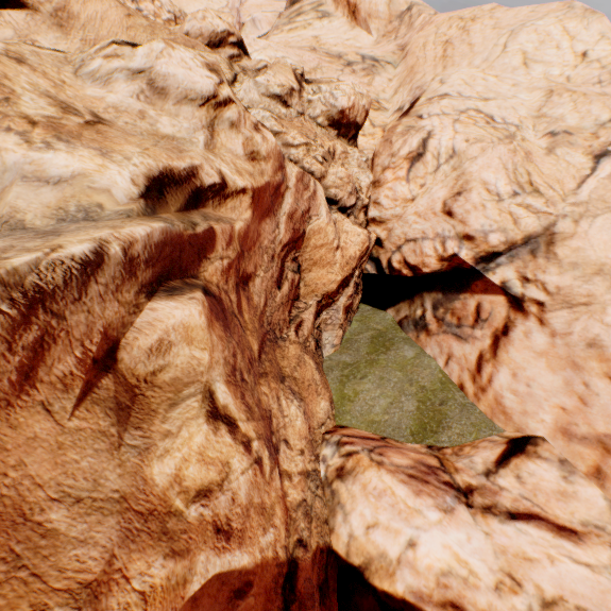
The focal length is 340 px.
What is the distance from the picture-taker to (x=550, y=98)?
13.7 m

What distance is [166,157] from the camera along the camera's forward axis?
5736 millimetres

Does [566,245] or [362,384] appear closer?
[566,245]

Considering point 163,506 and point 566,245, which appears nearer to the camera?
point 163,506

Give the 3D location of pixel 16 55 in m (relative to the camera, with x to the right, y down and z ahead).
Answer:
(-4.62, -3.99, 5.68)

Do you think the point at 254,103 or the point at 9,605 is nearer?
the point at 9,605

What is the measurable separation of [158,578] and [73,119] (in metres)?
6.01

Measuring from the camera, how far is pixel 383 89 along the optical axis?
21693mm

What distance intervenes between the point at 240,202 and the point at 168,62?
2621 mm

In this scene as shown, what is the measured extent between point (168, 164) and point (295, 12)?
3390 centimetres

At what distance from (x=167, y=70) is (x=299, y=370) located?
27.3 ft

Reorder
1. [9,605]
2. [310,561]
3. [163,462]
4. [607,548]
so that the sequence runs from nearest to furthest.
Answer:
[9,605]
[163,462]
[310,561]
[607,548]

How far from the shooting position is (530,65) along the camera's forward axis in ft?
51.3

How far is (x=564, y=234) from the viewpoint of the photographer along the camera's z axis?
33.9 feet

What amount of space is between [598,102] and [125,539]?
18134mm

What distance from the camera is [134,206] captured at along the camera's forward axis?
15.7 ft

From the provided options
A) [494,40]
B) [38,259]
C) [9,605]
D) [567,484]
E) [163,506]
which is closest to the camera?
[9,605]

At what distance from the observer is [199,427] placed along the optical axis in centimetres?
462

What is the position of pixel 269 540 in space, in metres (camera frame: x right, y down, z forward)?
(-0.60, 3.94, 5.65)

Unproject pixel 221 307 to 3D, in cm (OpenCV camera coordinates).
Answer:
(-148, 5, 607)

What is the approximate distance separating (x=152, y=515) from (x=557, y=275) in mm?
11873

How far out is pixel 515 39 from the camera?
53.4ft

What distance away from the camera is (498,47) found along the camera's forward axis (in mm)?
16687
